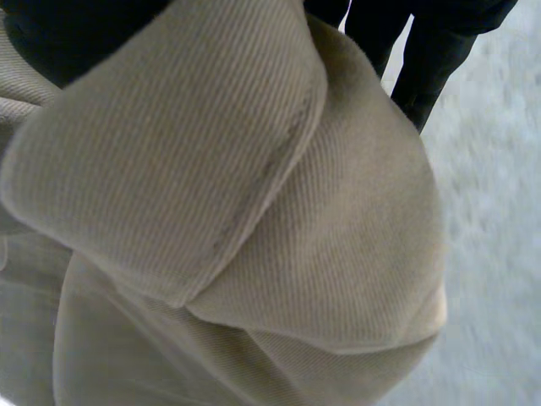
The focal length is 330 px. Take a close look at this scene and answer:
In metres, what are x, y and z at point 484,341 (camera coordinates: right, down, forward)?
(0.320, 0.208, 0.485)

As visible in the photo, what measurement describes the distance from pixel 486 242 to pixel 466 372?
195mm

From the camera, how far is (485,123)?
0.558 meters

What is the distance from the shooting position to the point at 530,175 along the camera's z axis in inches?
21.22

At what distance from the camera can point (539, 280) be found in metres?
0.503

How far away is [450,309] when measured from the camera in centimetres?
49.5

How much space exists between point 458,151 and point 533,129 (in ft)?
0.457

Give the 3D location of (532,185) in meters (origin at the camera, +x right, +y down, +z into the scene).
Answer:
(0.429, -0.024, 0.535)

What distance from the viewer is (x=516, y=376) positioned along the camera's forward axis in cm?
47.6

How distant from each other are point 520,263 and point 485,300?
0.082 m

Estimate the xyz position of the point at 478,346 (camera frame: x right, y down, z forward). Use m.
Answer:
(0.309, 0.214, 0.484)

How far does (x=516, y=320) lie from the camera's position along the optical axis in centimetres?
49.2

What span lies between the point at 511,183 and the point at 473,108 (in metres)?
0.140

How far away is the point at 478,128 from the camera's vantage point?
55.5 cm

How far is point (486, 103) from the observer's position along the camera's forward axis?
0.565m

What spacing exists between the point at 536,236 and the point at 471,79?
281 mm

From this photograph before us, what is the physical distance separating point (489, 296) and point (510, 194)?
0.552 ft

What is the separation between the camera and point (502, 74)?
57.7 cm
